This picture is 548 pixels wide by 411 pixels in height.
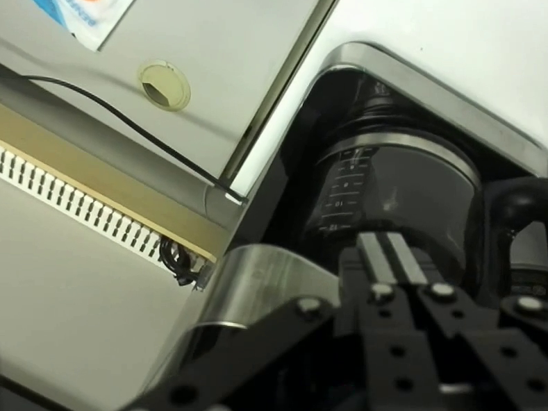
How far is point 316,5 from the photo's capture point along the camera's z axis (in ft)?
1.814

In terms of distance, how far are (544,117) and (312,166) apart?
18.0 cm

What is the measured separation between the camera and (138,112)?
0.660m

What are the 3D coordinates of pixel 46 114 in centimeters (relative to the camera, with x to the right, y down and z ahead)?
(-28.2, -11.3, 64.2)

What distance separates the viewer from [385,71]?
363 mm

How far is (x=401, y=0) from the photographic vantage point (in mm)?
369

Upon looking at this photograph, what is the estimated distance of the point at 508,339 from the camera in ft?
0.325

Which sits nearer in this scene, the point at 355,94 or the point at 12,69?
the point at 355,94

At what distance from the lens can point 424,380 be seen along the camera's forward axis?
8.8 cm

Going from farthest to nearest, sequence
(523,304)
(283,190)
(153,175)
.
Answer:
(153,175) → (283,190) → (523,304)

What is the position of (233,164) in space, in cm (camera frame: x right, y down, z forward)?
(-5.4, -5.5, 69.1)

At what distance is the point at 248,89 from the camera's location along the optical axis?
2.017 ft

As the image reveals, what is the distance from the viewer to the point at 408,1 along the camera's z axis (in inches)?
14.49

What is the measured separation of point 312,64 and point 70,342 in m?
0.394

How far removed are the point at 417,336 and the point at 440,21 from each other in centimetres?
32.4

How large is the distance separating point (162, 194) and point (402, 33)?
363mm

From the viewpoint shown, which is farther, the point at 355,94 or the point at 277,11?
the point at 277,11

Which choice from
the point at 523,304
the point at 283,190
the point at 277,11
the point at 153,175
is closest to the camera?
the point at 523,304

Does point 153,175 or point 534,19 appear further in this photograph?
point 153,175

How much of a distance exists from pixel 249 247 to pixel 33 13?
537 mm

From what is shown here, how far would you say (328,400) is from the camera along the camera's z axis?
0.398 ft

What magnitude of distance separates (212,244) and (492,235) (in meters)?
0.347

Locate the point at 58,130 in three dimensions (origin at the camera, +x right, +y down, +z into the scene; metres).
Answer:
(-0.262, -0.091, 0.631)
